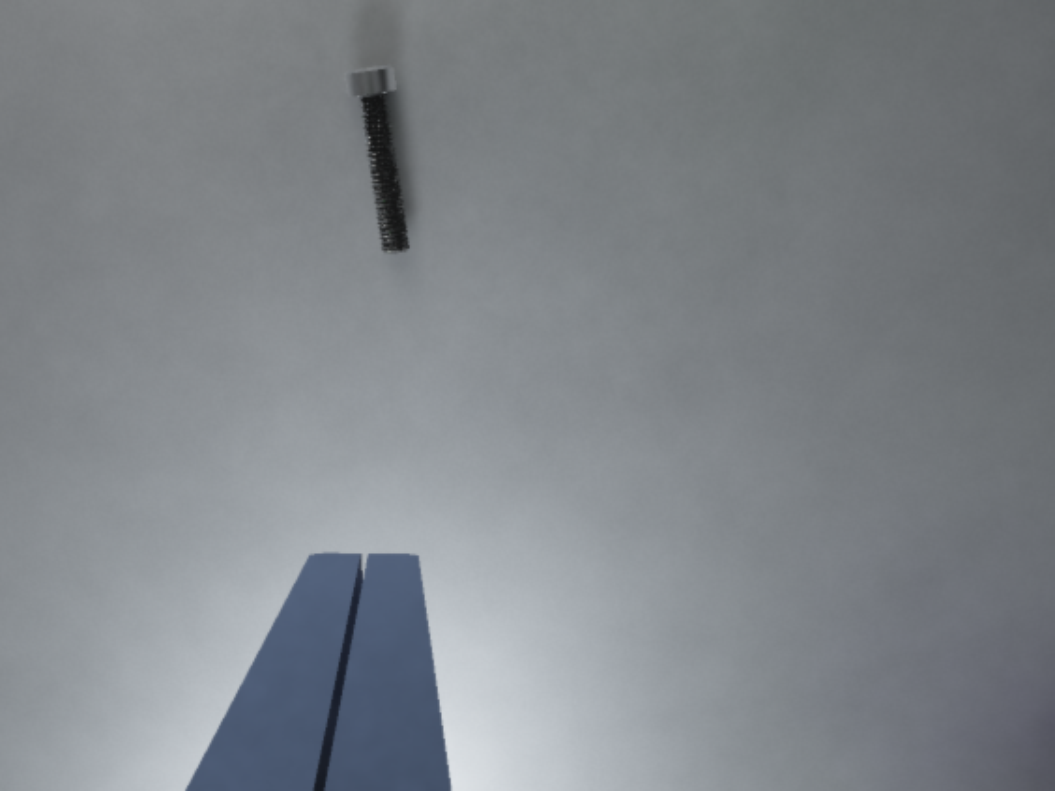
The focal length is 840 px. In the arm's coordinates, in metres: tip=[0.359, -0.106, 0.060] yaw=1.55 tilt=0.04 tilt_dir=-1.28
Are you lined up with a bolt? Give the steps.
Bolt: pixel (380, 152)
Spot straight below the gripper: (412, 361)
Error right in the picture: about -0.006 m
Error up in the picture: about 0.045 m
Picture right, in the arm's axes = (cos(yaw), sin(yaw)) = (cos(1.55), sin(1.55)) = (0.021, 1.000)
Picture up, in the arm's axes = (-sin(yaw), cos(yaw)) = (-1.000, 0.021)
Move = error right * picture right + error up * picture up = -0.006 * (0.021, 1.000) + 0.045 * (-1.000, 0.021) = (-0.045, -0.005) m
Target = tip + move = (0.359, -0.106) + (-0.045, -0.005) = (0.314, -0.111) m
Distance to move = sqrt((-0.045)^2 + (-0.005)^2) = 0.045 m
Lined up (within 0.02 m)? 0.045 >= 0.02, so no
